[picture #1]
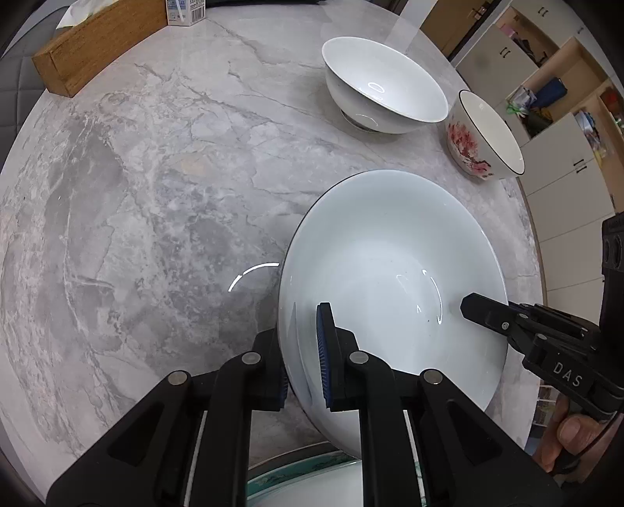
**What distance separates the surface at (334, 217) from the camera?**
12.0 cm.

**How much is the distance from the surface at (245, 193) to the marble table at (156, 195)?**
6.8 cm.

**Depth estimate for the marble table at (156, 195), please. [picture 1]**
14.9 cm.

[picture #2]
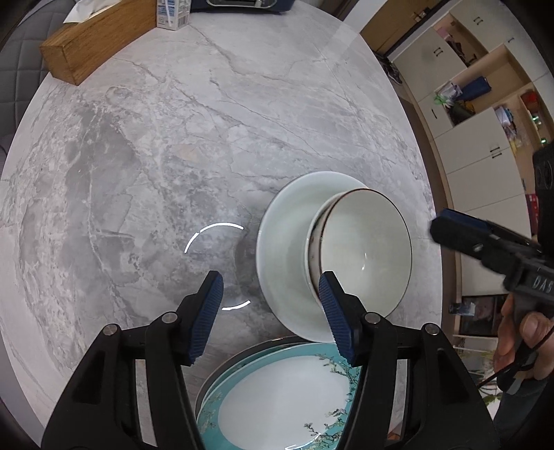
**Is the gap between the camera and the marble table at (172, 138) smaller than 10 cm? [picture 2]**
No.

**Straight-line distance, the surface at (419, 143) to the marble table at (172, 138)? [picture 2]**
237.6 cm.

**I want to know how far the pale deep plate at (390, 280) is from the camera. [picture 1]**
15.7 cm.

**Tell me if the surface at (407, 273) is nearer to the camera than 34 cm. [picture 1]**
Yes.

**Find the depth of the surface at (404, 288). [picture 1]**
15.9 cm.

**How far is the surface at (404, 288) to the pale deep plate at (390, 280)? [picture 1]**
1.3 cm.

